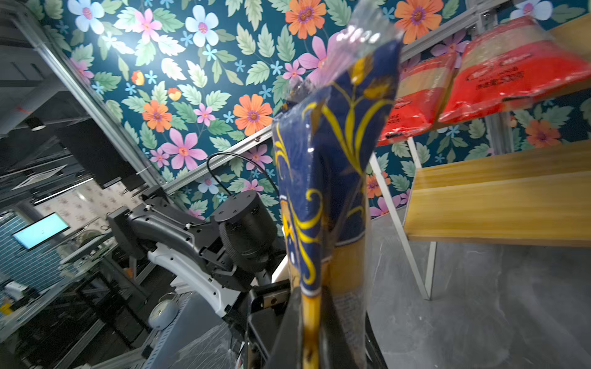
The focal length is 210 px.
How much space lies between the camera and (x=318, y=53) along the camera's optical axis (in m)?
0.56

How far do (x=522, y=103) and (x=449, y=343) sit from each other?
0.36m

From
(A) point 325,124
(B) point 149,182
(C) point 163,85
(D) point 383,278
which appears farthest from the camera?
(B) point 149,182

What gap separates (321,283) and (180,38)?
0.71 meters

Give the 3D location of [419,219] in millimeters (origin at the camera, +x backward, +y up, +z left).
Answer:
(-361, -67, -191)

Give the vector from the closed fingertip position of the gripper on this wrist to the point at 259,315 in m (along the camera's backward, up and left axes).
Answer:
(-0.075, -0.056, 0.040)

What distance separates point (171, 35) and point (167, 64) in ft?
0.23

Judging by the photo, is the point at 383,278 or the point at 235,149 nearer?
the point at 383,278

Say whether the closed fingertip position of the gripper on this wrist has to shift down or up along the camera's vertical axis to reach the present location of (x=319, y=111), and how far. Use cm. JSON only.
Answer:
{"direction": "up", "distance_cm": 6.9}

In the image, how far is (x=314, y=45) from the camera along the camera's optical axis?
0.56 m

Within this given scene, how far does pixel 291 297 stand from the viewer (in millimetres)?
76

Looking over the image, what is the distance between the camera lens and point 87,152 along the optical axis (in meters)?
0.68

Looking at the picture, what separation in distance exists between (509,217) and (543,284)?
167mm

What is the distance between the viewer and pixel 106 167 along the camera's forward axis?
2.327ft

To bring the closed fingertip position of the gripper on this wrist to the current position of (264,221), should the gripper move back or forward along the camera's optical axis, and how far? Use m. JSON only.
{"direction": "forward", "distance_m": 0.166}

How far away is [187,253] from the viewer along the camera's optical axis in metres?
0.32

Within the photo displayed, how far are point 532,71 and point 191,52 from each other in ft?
2.26

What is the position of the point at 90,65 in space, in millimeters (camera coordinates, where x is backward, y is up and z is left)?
(-576, 293, 613)

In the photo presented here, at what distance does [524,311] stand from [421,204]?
209mm

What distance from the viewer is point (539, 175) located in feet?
1.03

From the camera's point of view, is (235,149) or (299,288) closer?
(299,288)

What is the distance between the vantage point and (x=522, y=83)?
0.529 ft

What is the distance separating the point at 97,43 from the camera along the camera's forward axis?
1.827 feet

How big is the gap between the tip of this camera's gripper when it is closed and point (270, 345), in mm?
94

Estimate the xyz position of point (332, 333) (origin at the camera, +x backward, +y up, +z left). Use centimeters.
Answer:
(-6.5, -4.6, -0.7)

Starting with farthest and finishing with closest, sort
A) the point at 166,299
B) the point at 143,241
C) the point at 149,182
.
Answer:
the point at 166,299
the point at 149,182
the point at 143,241

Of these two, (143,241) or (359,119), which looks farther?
(143,241)
